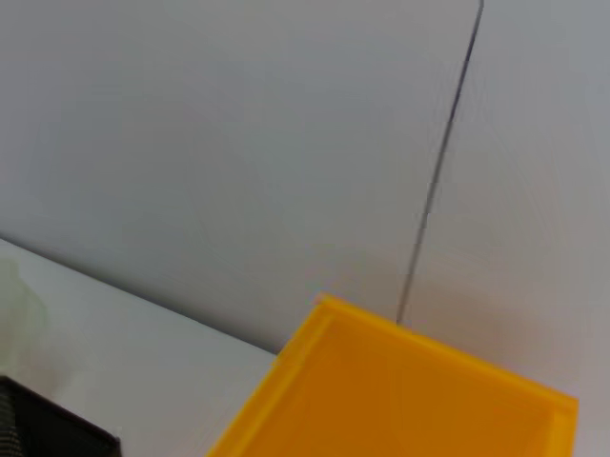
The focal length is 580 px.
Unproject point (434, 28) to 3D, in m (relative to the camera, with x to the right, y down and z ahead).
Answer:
(0.061, -0.101, 0.289)

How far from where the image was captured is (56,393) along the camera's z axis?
394mm

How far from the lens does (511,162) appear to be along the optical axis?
0.306m

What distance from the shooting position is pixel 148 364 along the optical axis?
42.7cm

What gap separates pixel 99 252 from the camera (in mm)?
488

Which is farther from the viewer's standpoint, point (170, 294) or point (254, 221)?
point (170, 294)

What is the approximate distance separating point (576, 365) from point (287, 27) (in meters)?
0.263

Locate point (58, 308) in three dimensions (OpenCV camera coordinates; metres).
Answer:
(-0.197, 0.062, 0.455)

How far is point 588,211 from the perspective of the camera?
0.994 ft

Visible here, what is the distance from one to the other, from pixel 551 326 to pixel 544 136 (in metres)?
0.121

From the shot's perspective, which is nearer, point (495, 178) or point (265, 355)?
point (495, 178)

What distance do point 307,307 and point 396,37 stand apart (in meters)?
0.204

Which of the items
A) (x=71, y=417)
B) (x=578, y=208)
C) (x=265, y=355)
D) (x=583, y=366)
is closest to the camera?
(x=71, y=417)

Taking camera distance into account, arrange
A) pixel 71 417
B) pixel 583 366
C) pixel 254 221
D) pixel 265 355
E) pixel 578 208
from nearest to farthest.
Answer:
pixel 71 417 → pixel 578 208 → pixel 583 366 → pixel 254 221 → pixel 265 355

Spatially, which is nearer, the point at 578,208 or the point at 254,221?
the point at 578,208

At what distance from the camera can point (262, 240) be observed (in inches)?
16.01

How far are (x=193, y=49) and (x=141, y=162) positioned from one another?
4.03 inches

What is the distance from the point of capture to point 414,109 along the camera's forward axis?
12.36 inches

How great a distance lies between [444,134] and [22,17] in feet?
0.962

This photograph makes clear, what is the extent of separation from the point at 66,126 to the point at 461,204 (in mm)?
290

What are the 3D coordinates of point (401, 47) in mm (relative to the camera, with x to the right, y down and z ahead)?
(47, -95, 300)

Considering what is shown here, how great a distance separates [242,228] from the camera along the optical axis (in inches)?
16.11

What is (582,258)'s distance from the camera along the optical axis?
0.317 meters
